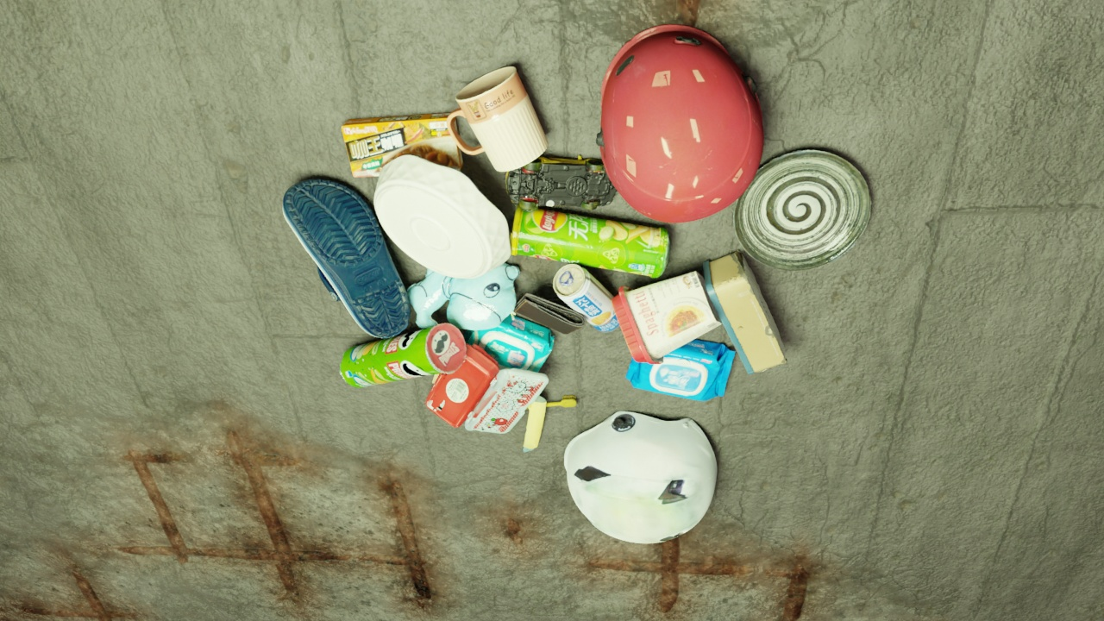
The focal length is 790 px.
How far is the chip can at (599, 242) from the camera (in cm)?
109.7
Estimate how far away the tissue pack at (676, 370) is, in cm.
121.5
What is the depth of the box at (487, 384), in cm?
123.7
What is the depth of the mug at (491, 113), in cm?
101.2
